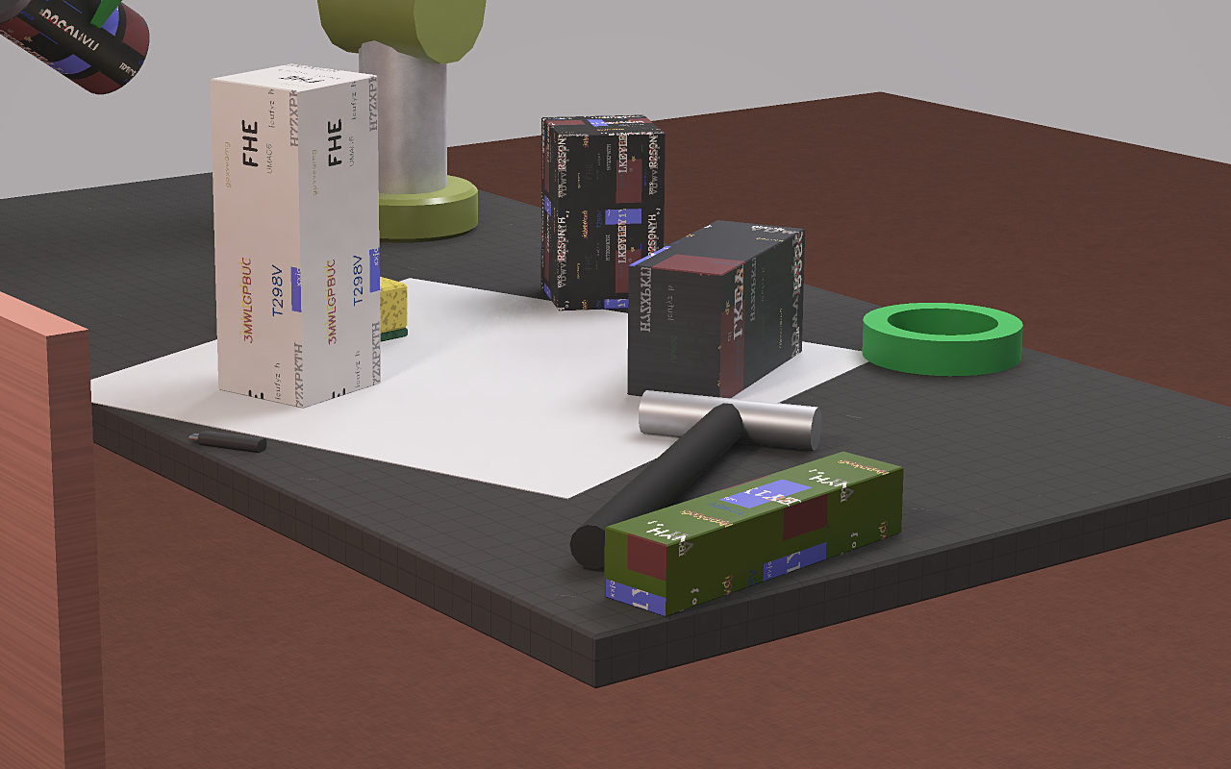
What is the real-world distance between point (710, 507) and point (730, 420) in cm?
22.6

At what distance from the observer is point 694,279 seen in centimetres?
188.3

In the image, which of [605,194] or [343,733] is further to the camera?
[343,733]

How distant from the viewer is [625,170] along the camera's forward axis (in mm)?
2123

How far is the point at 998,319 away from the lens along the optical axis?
2029mm

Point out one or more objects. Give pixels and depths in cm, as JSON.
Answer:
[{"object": "box", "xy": [751, 533], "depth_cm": 155.4}]

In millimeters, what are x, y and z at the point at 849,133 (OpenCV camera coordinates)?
(608, -653, 7655)

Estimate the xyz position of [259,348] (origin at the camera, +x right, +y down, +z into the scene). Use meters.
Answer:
(-0.229, -0.023, 1.896)

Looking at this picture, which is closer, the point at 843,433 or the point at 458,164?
the point at 843,433

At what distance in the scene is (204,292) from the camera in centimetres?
218.8

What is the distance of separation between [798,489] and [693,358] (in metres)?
0.312

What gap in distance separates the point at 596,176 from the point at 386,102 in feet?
0.974

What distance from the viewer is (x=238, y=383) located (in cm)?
191.3

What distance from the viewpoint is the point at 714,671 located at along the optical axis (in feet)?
12.741

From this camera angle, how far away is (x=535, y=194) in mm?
6859

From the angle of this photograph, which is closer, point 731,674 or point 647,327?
point 647,327

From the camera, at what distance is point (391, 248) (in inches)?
92.03

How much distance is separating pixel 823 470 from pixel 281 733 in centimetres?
213.1
